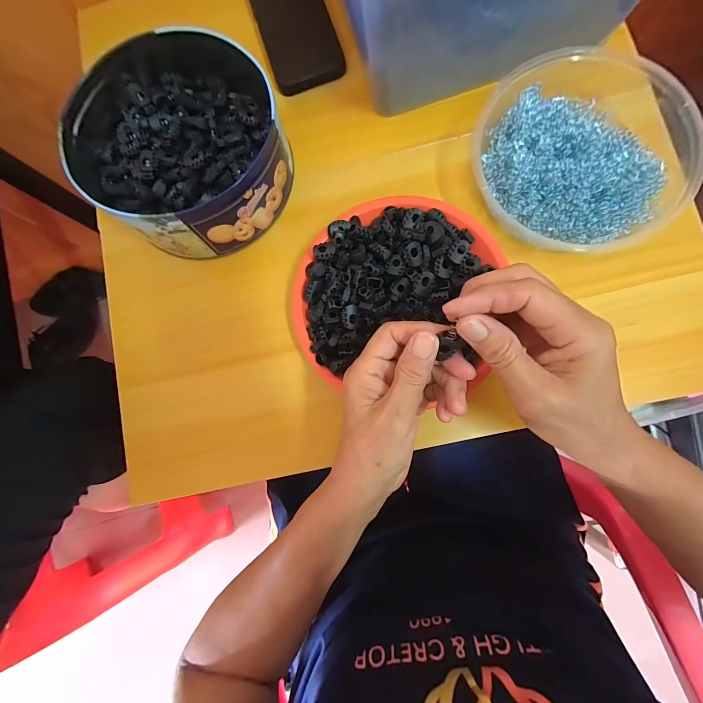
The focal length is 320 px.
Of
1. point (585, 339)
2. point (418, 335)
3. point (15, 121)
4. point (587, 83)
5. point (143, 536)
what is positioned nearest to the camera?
point (585, 339)

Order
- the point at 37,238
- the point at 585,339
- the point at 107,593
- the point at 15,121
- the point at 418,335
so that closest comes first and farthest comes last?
the point at 585,339
the point at 418,335
the point at 15,121
the point at 107,593
the point at 37,238

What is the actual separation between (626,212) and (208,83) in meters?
0.45

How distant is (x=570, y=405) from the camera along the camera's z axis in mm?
181

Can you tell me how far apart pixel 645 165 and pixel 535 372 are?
23.0 centimetres

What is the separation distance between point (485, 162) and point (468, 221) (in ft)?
0.22

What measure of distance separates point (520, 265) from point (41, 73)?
72.5cm

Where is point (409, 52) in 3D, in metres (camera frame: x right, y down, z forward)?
(0.051, -0.261, 0.279)

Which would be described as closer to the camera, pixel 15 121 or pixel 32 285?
pixel 15 121

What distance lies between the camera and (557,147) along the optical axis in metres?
0.28

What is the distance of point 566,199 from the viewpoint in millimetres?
287

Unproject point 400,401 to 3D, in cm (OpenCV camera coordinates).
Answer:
(3.2, 3.2, 20.6)

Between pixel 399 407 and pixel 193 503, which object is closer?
pixel 399 407

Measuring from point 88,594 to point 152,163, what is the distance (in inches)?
24.37

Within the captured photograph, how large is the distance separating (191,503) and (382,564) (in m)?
0.50

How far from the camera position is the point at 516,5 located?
262 millimetres

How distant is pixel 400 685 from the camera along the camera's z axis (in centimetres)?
26.7

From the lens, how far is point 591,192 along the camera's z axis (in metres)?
0.28

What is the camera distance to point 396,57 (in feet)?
0.92

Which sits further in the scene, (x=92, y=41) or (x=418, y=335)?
(x=92, y=41)

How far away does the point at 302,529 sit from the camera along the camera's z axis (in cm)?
24.0

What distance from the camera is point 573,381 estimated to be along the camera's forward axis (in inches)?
6.95

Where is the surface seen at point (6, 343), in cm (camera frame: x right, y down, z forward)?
(-47.1, -1.1, 43.6)
